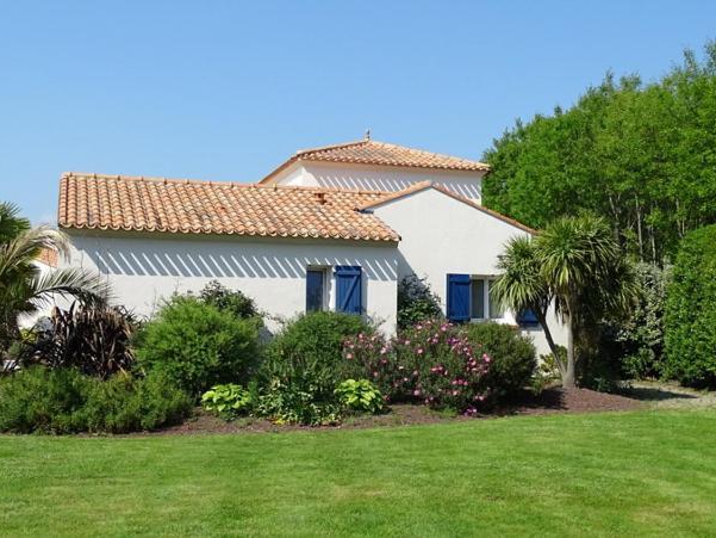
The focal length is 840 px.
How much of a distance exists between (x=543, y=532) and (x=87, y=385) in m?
8.04

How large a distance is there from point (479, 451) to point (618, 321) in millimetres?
9998

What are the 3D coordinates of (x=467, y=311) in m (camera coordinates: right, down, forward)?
(2.70, 1.06, 20.53)

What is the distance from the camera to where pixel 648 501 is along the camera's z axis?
8.26 meters

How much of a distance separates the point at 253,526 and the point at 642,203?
29150 millimetres

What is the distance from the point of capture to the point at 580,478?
908 centimetres

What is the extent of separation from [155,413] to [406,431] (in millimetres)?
3761

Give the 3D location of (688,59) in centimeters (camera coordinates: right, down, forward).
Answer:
(1378, -876, 3467)

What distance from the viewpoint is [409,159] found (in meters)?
27.3

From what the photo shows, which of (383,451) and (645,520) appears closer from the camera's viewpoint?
(645,520)

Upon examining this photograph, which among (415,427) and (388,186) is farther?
(388,186)

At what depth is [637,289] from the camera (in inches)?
685

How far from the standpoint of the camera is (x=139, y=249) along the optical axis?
17.7 metres

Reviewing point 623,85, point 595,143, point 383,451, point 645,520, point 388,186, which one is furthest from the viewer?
point 623,85

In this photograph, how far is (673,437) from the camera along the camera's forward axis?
11742mm

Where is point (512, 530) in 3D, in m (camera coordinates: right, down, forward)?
(1.34, 2.26, 7.21)

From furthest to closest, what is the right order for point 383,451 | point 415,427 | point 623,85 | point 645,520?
point 623,85
point 415,427
point 383,451
point 645,520

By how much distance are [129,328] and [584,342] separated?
915 cm

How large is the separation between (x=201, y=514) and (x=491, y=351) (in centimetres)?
827

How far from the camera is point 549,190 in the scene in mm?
36045

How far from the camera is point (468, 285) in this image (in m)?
20.7

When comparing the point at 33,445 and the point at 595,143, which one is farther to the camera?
the point at 595,143

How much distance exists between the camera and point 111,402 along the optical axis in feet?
41.0
